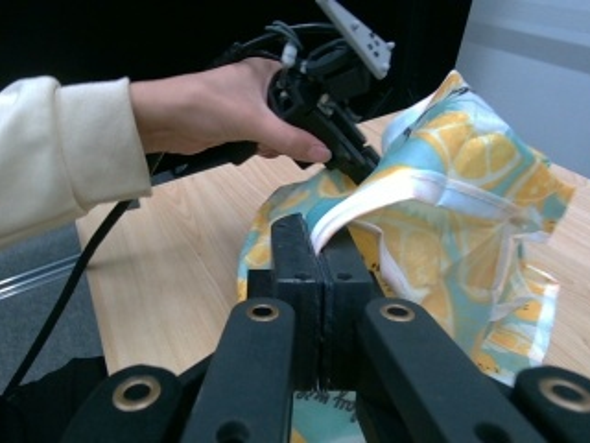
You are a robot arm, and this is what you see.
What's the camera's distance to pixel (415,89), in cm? 152.2 cm
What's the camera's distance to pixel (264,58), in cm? 30.6 cm
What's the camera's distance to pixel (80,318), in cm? 115.3 cm
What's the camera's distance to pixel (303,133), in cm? 30.4 cm
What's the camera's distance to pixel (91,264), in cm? 42.7 cm
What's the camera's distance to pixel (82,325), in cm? 113.4 cm
